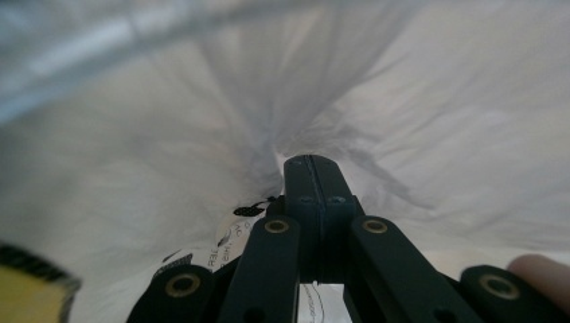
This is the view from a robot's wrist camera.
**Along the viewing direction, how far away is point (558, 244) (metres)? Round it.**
Looks like 0.19 m.

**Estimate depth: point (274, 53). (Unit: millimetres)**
It's roughly 191 mm from the lens.

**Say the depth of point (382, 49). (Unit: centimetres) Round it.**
Roughly 19 cm from the viewpoint.

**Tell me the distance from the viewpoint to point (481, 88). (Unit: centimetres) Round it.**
Depth: 19 cm.

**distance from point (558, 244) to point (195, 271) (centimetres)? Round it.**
It's about 23 cm.

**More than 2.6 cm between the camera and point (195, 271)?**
yes

